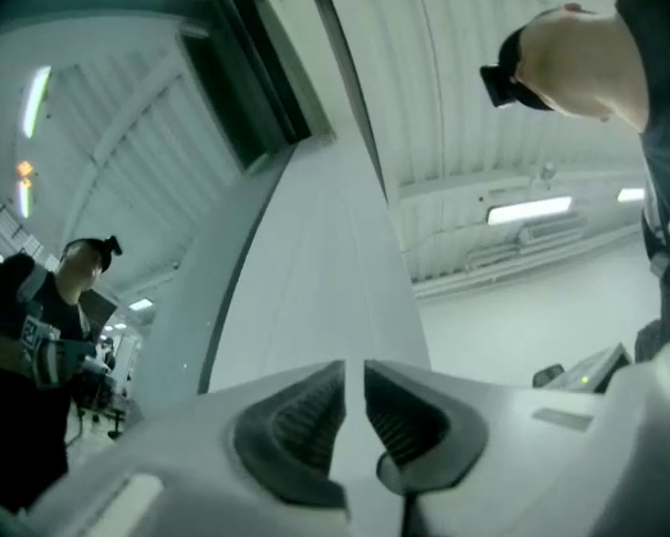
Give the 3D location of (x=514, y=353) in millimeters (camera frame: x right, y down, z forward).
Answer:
(2191, 1067, 1710)

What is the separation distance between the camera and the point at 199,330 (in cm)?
34.9

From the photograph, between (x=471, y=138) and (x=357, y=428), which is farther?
(x=471, y=138)

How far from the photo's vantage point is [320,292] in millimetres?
315

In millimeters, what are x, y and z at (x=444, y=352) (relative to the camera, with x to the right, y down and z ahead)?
(1349, 1052, 2070)

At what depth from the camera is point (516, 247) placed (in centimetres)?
194.6

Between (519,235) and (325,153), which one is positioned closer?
(325,153)

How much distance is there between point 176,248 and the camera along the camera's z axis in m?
2.130

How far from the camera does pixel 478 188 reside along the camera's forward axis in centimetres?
137.5

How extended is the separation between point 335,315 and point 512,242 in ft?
9.842

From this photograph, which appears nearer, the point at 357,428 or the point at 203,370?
the point at 357,428

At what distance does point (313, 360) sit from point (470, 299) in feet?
9.252

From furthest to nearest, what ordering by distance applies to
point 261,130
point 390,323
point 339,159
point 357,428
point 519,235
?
point 519,235 → point 261,130 → point 339,159 → point 390,323 → point 357,428

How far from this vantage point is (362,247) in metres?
0.346

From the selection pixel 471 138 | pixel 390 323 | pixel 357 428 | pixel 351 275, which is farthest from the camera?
pixel 471 138

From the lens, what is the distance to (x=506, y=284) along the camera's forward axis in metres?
2.184

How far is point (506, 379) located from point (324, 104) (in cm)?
312.6

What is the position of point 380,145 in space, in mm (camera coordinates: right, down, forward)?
(306, -852, 1181)

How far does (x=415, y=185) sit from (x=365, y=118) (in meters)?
0.733

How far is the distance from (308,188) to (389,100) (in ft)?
3.773

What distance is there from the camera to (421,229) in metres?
1.967

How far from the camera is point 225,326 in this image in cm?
33.4

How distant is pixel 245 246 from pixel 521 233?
119.01 inches
